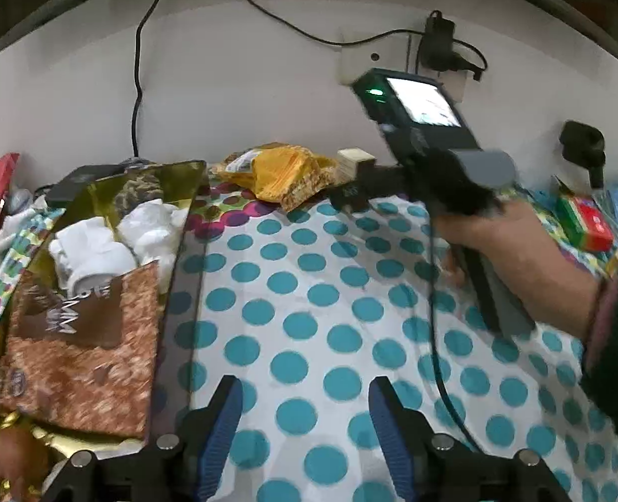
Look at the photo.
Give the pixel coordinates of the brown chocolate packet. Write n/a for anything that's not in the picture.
column 80, row 350

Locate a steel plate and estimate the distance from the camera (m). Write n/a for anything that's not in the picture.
n/a

